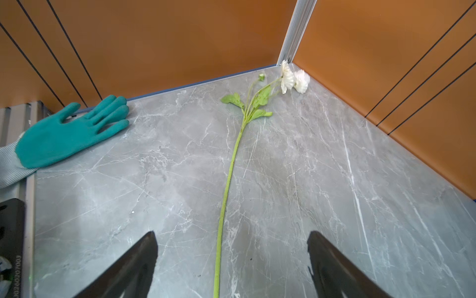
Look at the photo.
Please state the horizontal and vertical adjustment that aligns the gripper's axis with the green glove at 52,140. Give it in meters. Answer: Move the gripper 0.32 meters left and 0.03 meters down.
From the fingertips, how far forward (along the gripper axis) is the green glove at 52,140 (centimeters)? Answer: 20 centimeters ahead.
